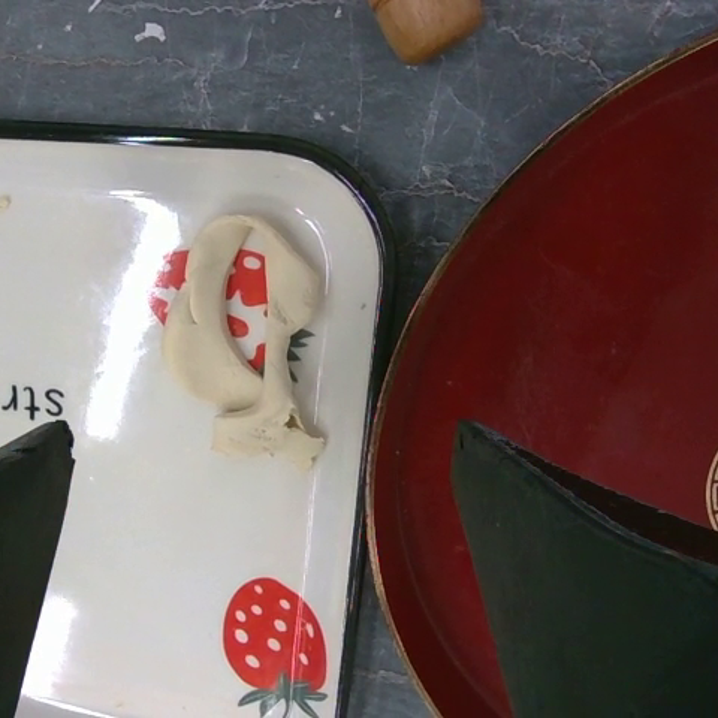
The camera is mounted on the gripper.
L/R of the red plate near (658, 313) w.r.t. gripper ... right
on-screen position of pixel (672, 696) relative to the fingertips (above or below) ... below
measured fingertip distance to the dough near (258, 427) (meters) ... 0.085
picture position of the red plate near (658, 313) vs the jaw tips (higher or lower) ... higher
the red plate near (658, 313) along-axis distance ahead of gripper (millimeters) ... 65
